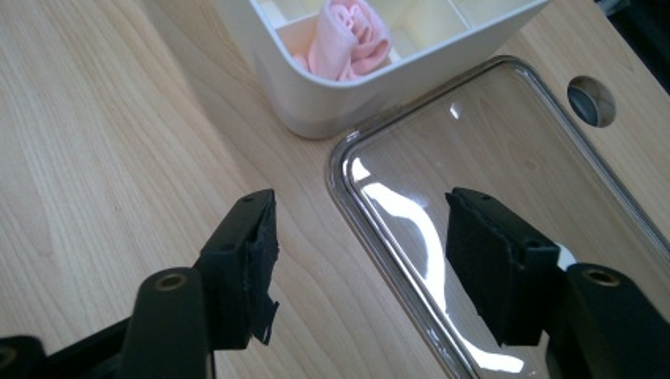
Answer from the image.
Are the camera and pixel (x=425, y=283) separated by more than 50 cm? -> No.
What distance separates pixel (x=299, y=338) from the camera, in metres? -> Estimated at 0.194 m.
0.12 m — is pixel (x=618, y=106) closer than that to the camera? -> No.
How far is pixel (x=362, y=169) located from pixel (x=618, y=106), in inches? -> It's about 9.7 in.
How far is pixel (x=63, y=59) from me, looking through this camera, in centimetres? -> Pixel (x=63, y=59) sits about 20.7 cm away.
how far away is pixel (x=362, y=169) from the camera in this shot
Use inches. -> The depth is 9.0 in.
